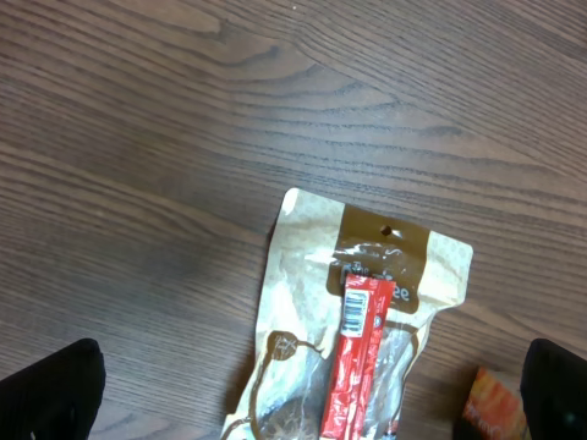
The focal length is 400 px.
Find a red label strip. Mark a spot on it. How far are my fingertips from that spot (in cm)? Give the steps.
Where the fingertips would meet: at (302, 361), depth ~ 9.5 cm
Red label strip: at (368, 320), depth ~ 26.7 cm
Forward = object depth - fingertip depth = 26.7 - 9.5 = 17.2 cm
Right of the fingertips ~ 4.3 cm
Down from the fingertips ~ 3.3 cm
Total distance = sqrt(forward**2 + right**2 + down**2) = sqrt(17.2**2 + 4.3**2 + 3.3**2) = 18.0 cm
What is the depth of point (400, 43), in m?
0.28
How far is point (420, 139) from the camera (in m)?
0.29
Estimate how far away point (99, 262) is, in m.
0.27
